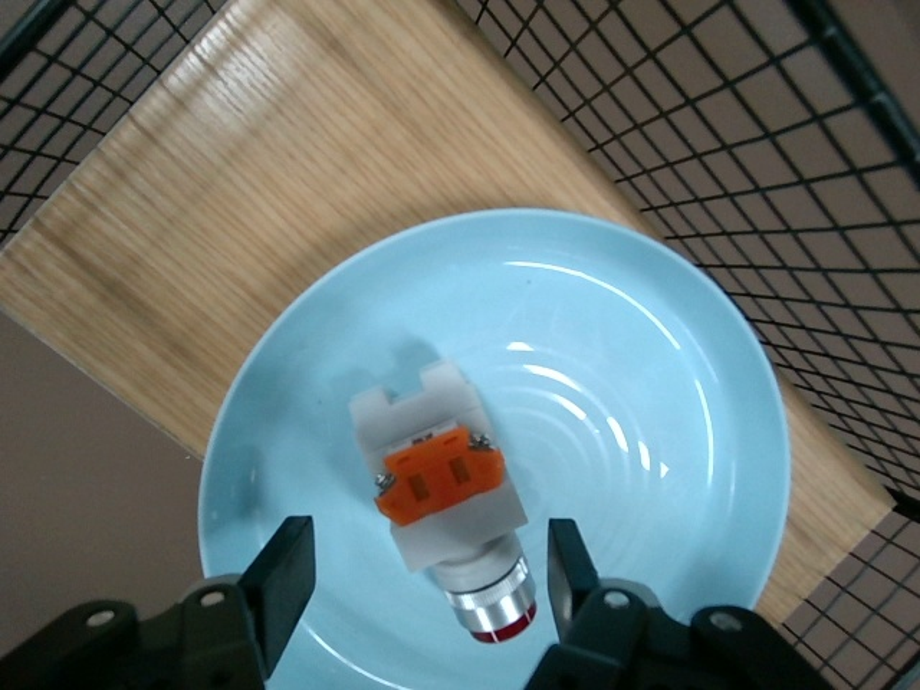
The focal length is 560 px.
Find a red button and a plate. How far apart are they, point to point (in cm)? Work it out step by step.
Red button: pixel (506, 631), depth ≈ 16.6 cm
Plate: pixel (633, 374), depth ≈ 18.6 cm
Gap across the image ≈ 8.8 cm
Depth gap = 18.6 − 16.6 = 2.0 cm
Distance = √(gap across the image² + depth gap²) = √(8.8² + 2.0²) = 9.0 cm
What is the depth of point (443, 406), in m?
0.169
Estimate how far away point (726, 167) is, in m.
0.132
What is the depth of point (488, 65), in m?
0.166
